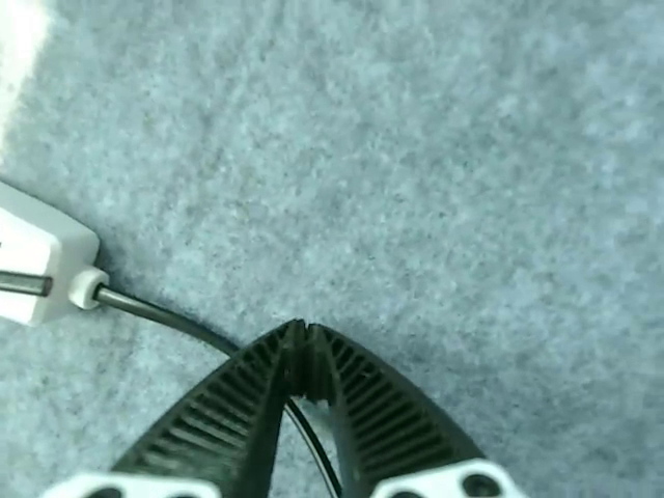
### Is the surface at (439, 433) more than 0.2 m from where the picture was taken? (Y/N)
N

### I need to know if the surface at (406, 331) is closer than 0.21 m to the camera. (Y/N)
Y

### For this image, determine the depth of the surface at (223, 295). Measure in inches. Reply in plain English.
Measured from the camera, the surface at (223, 295) is 5.4 in away.

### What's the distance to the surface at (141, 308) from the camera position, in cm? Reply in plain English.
The surface at (141, 308) sits 13.6 cm from the camera.

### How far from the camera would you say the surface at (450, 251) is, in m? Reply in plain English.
The surface at (450, 251) appears at a camera distance of 0.121 m.

